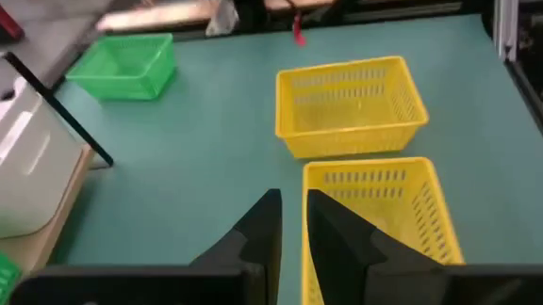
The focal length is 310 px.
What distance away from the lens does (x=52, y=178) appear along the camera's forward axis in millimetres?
319

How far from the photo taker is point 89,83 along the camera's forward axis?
18.88 inches

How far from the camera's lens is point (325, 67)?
0.371m

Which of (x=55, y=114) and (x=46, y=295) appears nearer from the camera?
(x=46, y=295)

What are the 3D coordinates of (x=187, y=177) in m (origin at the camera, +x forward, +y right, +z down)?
(0.379, -0.105, 0.031)

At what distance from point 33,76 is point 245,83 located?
0.264 metres

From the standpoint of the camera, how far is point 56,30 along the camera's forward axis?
8.659ft

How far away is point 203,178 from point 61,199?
157mm

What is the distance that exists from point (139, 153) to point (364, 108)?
1.015ft

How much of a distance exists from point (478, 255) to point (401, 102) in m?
0.174

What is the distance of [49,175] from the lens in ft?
1.034

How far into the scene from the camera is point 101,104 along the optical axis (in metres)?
0.503

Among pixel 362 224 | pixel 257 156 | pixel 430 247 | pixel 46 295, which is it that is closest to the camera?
pixel 46 295

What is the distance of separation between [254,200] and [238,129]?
11.4 centimetres

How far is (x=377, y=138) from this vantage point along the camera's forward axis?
32.1 cm

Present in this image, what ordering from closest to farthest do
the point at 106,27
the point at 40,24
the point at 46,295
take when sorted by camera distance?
the point at 46,295 < the point at 106,27 < the point at 40,24

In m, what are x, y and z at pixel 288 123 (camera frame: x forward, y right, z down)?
(0.368, 0.021, -0.035)

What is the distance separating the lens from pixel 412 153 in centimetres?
34.4

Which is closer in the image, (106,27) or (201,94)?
(201,94)

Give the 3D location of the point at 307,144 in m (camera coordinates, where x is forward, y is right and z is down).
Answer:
(0.335, 0.039, -0.009)

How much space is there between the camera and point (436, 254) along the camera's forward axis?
25.3 cm

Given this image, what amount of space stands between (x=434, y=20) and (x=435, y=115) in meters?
0.211
